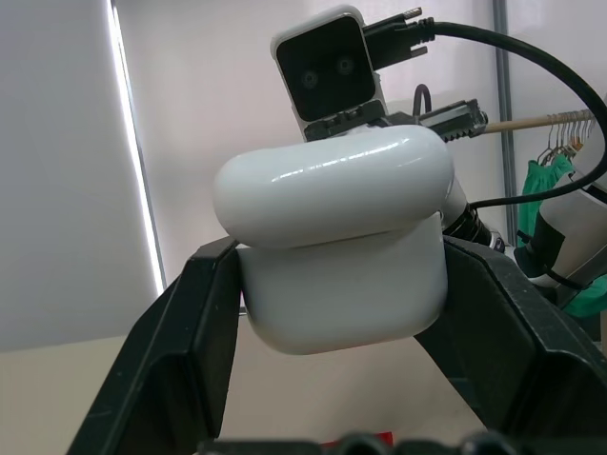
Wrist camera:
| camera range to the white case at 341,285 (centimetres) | 8.8 |
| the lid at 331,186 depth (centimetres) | 7.5 |
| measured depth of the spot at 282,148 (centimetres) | 8.2 |
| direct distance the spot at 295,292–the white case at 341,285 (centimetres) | 1.1 |
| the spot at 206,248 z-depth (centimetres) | 9.2 |
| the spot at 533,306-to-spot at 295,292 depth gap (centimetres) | 2.4 |
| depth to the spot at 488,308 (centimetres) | 7.2 |
